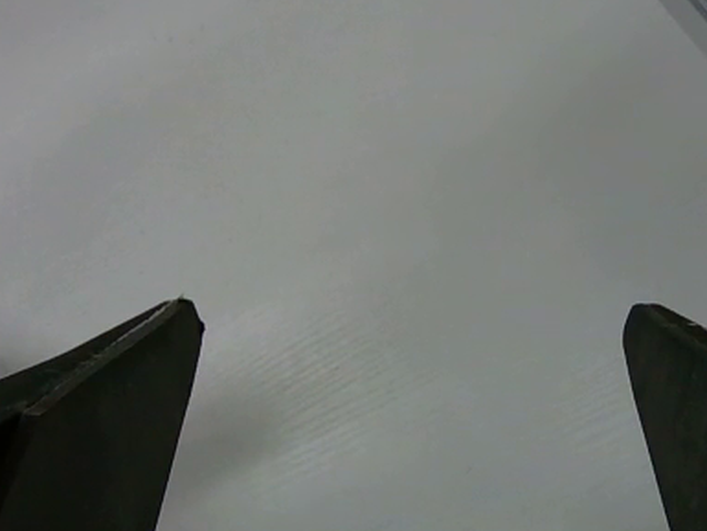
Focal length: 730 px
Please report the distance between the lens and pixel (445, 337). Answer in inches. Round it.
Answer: Pixel (445, 337) sits about 14in away.
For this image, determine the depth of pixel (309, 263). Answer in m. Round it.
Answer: The depth is 0.39m.
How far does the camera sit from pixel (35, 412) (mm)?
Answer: It's roughly 92mm from the lens.
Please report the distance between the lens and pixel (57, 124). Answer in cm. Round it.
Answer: Estimated at 46cm.
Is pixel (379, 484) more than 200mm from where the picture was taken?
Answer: Yes.
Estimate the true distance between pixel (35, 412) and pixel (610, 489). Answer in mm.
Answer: roughly 284mm
